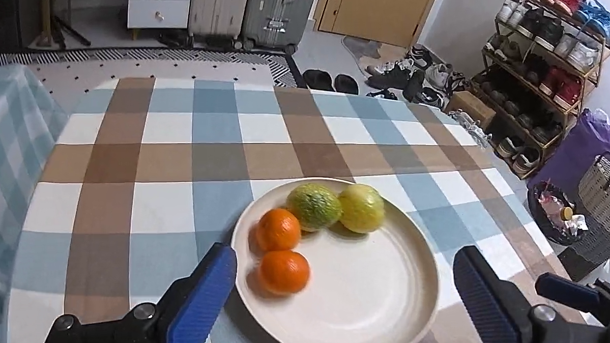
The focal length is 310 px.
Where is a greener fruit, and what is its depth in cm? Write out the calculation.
Location: (317, 208)
Endpoints: (300, 185), (328, 225)
Size in pixels = √((328 - 300)² + (225 - 185)²) = 49 px
Actual size ≈ 4.4 cm
Distance = focal length × actual size / size in pixels = 310 × 4.4 / 49 = 27.8 cm
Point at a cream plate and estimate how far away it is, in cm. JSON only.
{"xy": [368, 303], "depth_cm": 25.9}
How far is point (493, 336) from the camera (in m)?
0.076
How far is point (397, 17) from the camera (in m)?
2.282
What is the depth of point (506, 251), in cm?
37.1
